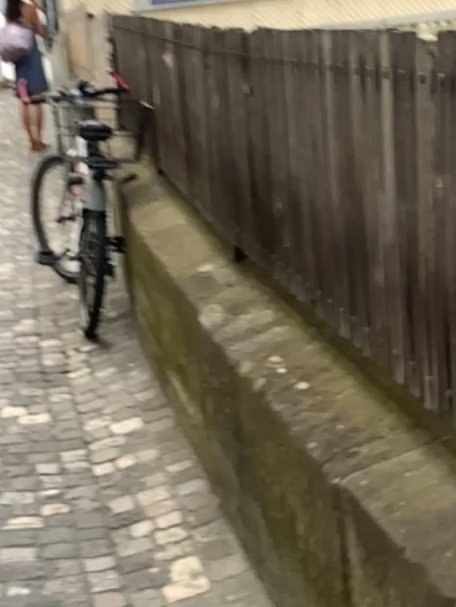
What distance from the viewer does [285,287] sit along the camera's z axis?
290 centimetres

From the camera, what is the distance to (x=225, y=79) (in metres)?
3.21

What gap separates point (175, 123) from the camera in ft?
14.2

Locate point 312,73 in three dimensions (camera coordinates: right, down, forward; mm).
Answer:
(160, -439, 2364)

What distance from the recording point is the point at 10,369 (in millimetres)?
4697

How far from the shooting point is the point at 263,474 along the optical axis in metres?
2.44

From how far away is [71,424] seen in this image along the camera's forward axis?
160 inches

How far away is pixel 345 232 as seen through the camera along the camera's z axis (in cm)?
225

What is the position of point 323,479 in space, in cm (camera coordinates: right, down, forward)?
(17, 31, 208)

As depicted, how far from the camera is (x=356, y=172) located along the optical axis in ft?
7.05

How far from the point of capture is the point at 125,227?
461 centimetres
